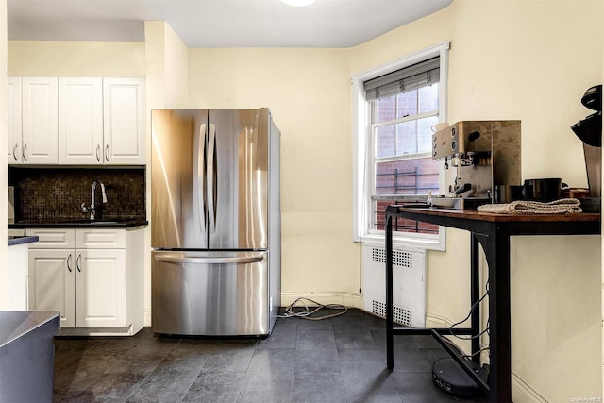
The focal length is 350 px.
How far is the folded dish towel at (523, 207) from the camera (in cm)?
113.4
